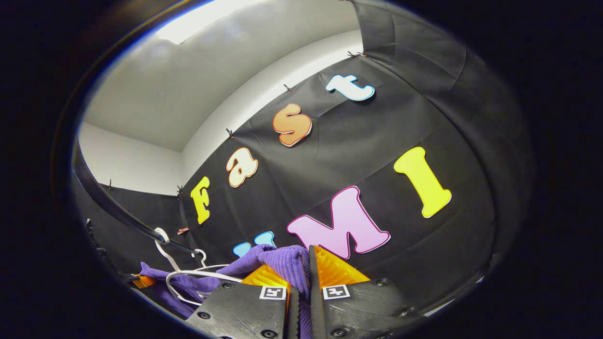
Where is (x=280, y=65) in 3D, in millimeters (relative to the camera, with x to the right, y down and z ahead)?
(-267, -1483, 1496)

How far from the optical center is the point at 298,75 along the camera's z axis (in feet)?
4.213

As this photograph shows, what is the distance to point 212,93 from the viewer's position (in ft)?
5.105

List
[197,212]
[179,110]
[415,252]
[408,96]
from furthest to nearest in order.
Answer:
[179,110]
[197,212]
[408,96]
[415,252]

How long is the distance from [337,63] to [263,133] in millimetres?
764

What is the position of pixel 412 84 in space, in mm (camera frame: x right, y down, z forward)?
(572, -507, 520)

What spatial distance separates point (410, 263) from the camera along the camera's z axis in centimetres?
34.3

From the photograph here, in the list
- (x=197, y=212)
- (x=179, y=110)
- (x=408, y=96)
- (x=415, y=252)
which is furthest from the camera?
(x=179, y=110)

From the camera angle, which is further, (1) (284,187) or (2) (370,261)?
(1) (284,187)

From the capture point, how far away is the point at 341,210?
50.8cm

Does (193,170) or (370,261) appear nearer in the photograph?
(370,261)

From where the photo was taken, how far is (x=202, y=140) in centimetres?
165.3

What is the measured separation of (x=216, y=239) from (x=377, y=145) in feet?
3.308

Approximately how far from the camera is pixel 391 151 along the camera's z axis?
49.5cm

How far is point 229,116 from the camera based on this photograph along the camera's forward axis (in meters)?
1.542

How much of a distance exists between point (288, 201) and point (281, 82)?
1390mm

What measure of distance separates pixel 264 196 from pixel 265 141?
0.325 m

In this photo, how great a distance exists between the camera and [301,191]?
1.981ft

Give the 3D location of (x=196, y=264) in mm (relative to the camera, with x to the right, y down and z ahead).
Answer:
(-722, 727, 664)

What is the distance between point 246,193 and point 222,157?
1.244 ft

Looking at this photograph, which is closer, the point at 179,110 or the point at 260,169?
the point at 260,169

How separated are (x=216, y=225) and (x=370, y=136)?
0.969 meters

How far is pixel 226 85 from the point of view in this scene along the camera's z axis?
5.167 feet
